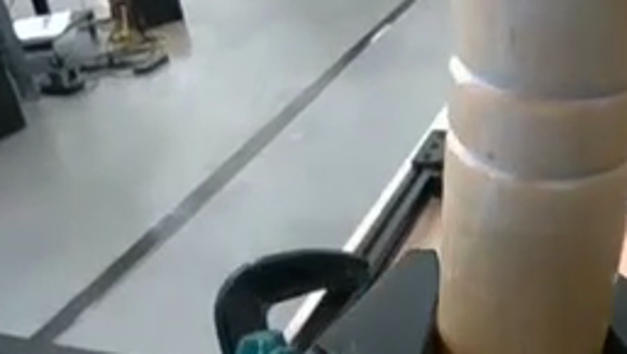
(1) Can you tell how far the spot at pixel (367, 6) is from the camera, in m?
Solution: About 4.21 metres
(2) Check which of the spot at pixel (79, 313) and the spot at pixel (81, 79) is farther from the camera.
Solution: The spot at pixel (81, 79)
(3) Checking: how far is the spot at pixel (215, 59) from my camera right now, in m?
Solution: About 3.86 metres
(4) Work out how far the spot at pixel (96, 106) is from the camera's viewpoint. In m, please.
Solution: About 3.59 metres
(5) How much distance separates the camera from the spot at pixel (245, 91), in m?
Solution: About 3.43 metres
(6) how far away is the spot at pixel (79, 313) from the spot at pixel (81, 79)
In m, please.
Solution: About 1.89 metres
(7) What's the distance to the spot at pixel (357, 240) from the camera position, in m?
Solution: About 0.55 metres
